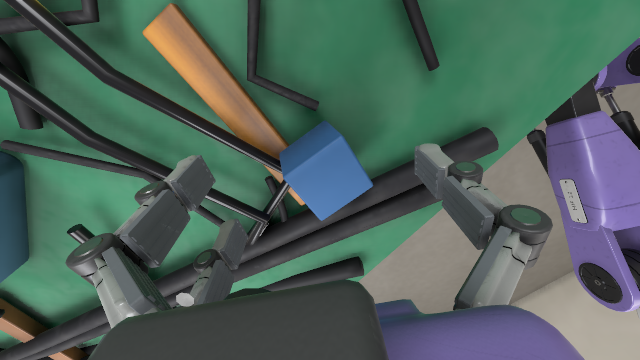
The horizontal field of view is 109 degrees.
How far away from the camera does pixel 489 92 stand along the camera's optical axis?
0.618 feet

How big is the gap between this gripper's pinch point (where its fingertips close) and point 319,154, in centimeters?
1.8

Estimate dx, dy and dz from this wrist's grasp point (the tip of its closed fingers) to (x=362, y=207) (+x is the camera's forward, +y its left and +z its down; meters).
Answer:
(0.064, -0.042, 0.026)

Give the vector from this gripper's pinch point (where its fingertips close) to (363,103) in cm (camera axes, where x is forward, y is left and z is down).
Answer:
(3.4, -3.7, -6.3)

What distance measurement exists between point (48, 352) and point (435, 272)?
1.780 meters

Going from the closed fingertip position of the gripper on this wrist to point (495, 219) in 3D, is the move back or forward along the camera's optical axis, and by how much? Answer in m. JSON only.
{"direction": "back", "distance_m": 0.059}

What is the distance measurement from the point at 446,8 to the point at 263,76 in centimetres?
13.6

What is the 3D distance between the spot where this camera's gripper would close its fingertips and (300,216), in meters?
0.087

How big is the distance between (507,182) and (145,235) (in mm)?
1511

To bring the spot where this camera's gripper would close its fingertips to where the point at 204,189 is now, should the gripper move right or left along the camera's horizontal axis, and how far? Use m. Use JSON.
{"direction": "left", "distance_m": 0.067}

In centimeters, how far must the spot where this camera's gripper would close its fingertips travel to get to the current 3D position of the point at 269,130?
6.7

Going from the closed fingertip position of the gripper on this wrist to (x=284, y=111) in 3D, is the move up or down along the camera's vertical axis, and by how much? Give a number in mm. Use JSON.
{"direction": "up", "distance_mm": 57}

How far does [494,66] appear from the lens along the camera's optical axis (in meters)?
0.178

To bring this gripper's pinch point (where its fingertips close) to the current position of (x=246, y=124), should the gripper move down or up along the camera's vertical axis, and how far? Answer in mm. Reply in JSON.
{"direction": "up", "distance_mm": 45}

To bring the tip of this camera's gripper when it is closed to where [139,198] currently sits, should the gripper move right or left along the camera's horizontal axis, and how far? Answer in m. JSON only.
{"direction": "left", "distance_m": 0.083}

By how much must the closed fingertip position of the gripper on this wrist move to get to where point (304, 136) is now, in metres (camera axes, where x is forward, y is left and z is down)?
(0.037, 0.011, -0.037)

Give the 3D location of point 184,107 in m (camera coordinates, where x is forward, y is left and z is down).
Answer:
(0.168, 0.099, -0.053)

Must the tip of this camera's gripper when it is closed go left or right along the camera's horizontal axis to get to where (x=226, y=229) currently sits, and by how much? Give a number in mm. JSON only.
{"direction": "left", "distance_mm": 63}

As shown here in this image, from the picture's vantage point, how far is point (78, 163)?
7.44 inches

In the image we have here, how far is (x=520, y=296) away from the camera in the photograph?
1.818 m
